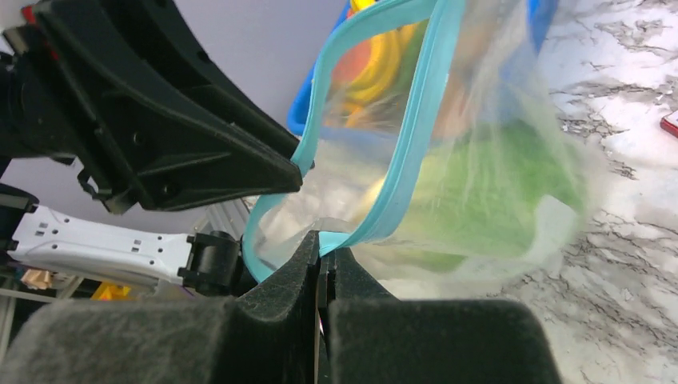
**Question:** What's the depth to point (156, 245)?
A. 100.9 centimeters B. 46.6 centimeters C. 21.5 centimeters
**Answer:** B. 46.6 centimeters

**Question:** Which sits closer to the camera, point (172, 133) or point (604, 305), in this frame?
A. point (172, 133) B. point (604, 305)
**Answer:** A. point (172, 133)

**Question:** distance from camera to point (632, 219)?
A. 85.5 centimeters B. 53.0 centimeters C. 32.9 centimeters D. 20.4 centimeters
**Answer:** C. 32.9 centimeters

**Question:** What's the depth of point (636, 62) in this frame?
A. 157.3 centimeters B. 77.9 centimeters C. 38.6 centimeters D. 19.1 centimeters
**Answer:** C. 38.6 centimeters

**Question:** camera to point (268, 190) distance pls
A. 36.3 centimeters B. 17.4 centimeters C. 4.0 centimeters D. 8.3 centimeters
**Answer:** B. 17.4 centimeters

**Question:** What's the range from the camera to point (11, 142)?
A. 2.5 centimeters B. 9.4 centimeters C. 18.3 centimeters D. 4.8 centimeters
**Answer:** C. 18.3 centimeters

